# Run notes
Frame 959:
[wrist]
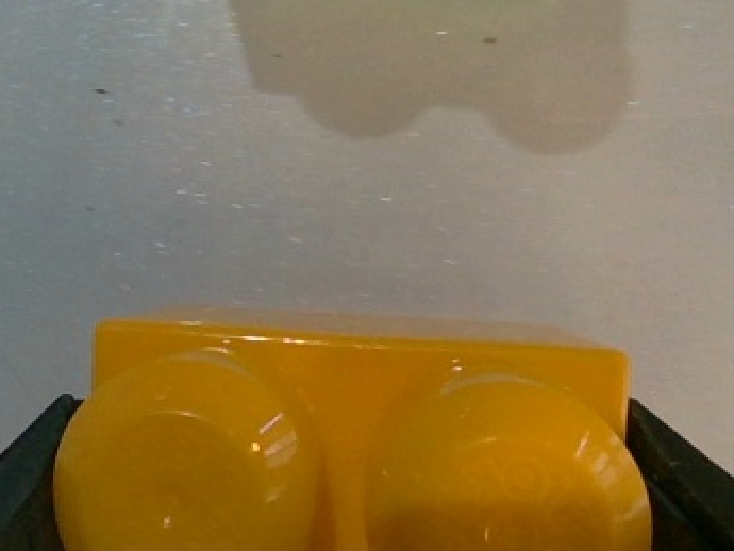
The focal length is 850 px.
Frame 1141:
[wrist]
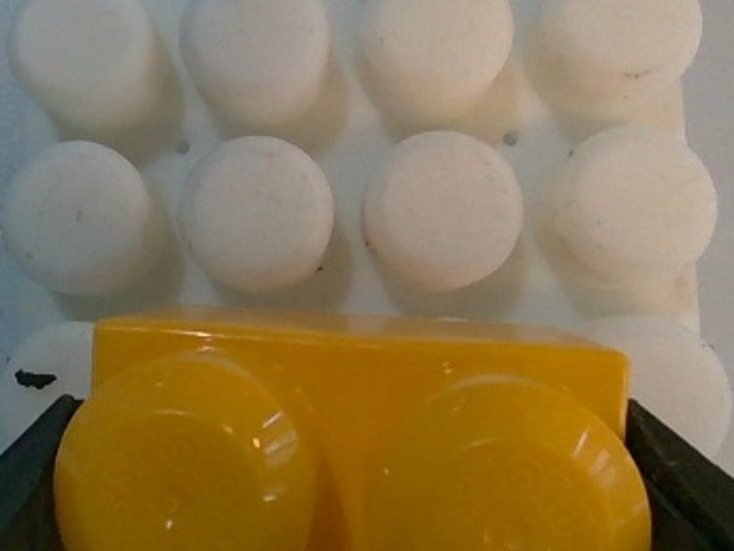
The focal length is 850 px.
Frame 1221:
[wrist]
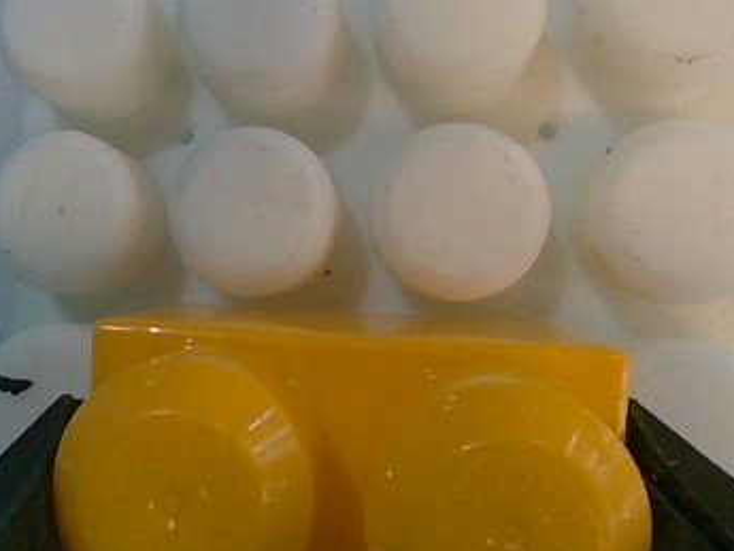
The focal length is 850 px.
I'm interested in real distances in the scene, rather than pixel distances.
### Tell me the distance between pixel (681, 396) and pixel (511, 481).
5.9 centimetres.

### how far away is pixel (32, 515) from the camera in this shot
7.5 centimetres.

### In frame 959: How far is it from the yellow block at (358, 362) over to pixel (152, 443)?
2.5 centimetres.

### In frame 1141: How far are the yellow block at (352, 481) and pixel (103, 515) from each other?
2.7 centimetres.

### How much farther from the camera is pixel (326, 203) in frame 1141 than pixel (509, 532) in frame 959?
6.3 centimetres.

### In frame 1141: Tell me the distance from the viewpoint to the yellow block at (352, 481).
9.2 centimetres.

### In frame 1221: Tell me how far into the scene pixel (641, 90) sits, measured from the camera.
13.4 centimetres.

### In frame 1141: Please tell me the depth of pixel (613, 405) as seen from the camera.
9.3 centimetres.

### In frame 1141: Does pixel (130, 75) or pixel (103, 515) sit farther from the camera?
Pixel (130, 75).

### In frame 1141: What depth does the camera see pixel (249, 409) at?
8.1 centimetres.

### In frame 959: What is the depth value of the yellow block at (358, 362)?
9.3 centimetres.

